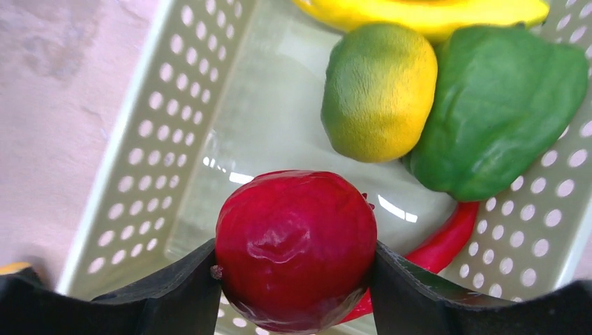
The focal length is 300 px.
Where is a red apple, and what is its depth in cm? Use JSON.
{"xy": [297, 225], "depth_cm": 10.0}
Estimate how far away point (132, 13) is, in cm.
22.3
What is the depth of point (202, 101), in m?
0.197
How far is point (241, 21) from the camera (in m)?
0.208
